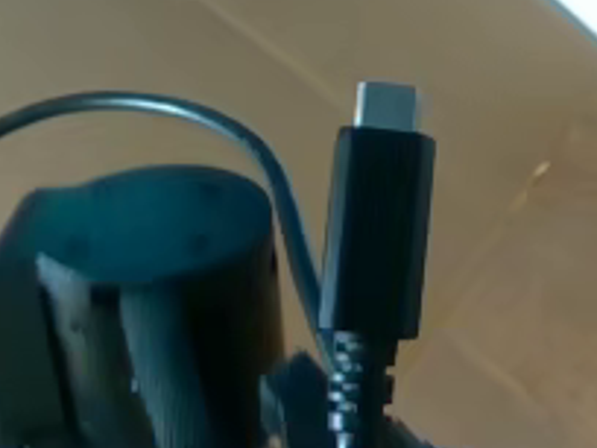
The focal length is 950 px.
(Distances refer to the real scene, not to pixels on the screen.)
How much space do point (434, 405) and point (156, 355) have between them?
74.0 cm

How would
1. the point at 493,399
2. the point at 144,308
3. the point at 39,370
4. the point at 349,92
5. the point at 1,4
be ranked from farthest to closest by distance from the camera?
the point at 349,92 → the point at 1,4 → the point at 493,399 → the point at 39,370 → the point at 144,308

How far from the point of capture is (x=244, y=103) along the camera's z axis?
3.151 feet

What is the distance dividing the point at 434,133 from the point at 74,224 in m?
0.810

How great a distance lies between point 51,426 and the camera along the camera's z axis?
0.237 m

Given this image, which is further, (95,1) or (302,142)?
(302,142)

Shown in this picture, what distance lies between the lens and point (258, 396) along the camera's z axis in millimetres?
224

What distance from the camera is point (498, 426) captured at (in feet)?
2.636

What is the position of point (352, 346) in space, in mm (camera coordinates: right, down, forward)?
(5, 12, 95)

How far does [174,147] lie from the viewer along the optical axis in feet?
3.076

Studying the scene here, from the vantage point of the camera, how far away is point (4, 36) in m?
0.906

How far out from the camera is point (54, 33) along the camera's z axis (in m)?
0.914

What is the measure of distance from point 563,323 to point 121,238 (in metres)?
0.656

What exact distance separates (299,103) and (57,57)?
0.238 meters

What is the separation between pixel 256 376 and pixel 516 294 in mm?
729

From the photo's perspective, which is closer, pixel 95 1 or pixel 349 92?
pixel 95 1

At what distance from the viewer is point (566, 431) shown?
0.719 metres

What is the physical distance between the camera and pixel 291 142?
0.977m

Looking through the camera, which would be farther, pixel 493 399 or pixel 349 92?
pixel 349 92

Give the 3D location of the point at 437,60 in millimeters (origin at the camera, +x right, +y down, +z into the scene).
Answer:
(144, -167, 988)

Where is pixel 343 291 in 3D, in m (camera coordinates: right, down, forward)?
(0.005, 0.007, 0.097)

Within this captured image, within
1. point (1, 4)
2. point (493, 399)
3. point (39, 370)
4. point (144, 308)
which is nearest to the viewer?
point (144, 308)

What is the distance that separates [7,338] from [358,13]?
785 millimetres
